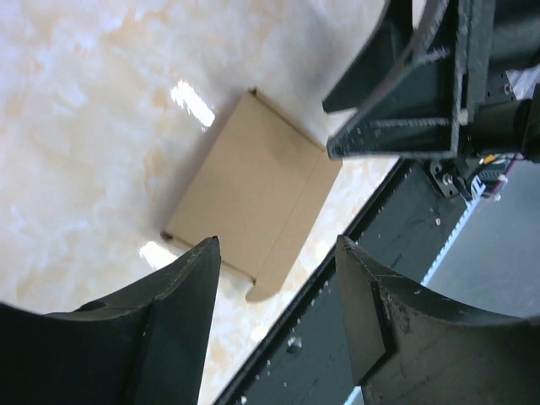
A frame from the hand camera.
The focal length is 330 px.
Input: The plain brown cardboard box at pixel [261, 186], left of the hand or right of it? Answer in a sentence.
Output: To center on the plain brown cardboard box, the arm must translate left.
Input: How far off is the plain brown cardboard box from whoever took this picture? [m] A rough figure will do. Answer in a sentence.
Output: Along the camera's viewing axis, the plain brown cardboard box is 0.26m out.
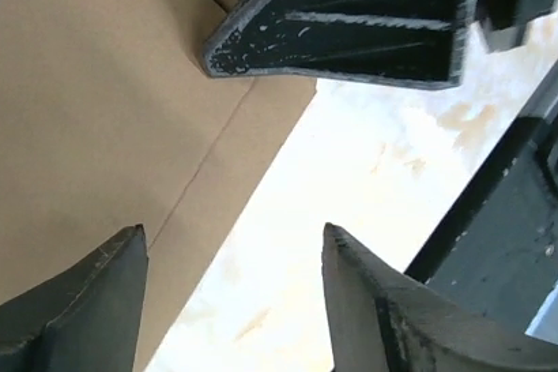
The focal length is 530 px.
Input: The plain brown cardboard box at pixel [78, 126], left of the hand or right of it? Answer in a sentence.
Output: To center on the plain brown cardboard box, the arm must translate left.
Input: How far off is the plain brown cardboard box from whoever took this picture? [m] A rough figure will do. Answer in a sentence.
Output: Along the camera's viewing axis, the plain brown cardboard box is 0.16m out.
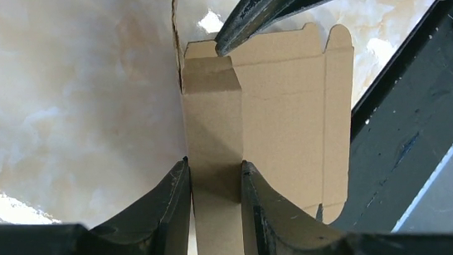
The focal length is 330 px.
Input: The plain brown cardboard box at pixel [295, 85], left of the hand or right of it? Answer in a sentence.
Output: To center on the plain brown cardboard box at pixel [295, 85], the arm must translate right.
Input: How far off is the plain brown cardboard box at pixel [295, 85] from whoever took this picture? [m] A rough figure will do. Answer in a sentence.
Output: Along the camera's viewing axis, the plain brown cardboard box at pixel [295, 85] is 0.24m out.
